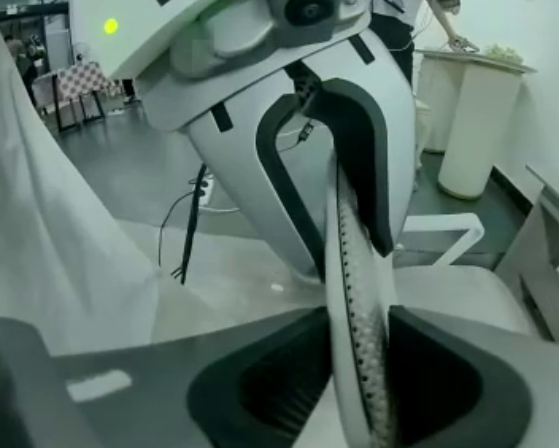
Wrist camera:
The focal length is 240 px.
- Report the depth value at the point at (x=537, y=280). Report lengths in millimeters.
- Somewhere near 608 mm.
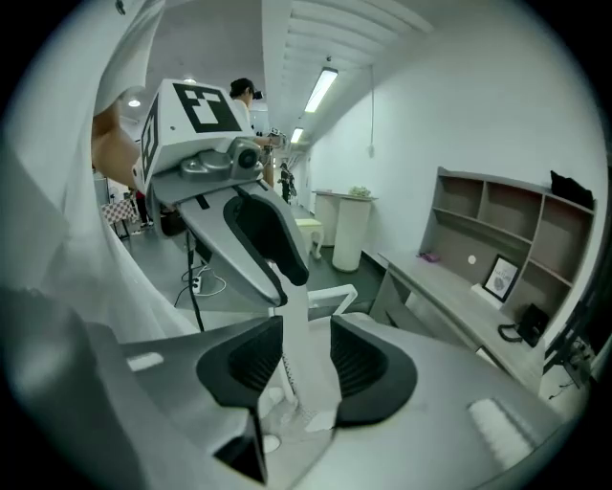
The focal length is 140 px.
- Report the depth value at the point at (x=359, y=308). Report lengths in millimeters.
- Somewhere near 1068 mm.
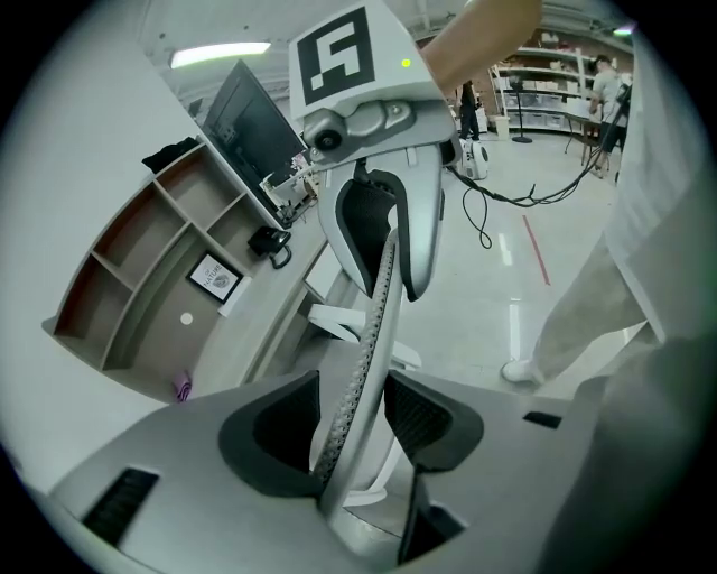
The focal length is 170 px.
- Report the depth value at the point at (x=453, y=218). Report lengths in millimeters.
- Somewhere near 1320 mm.
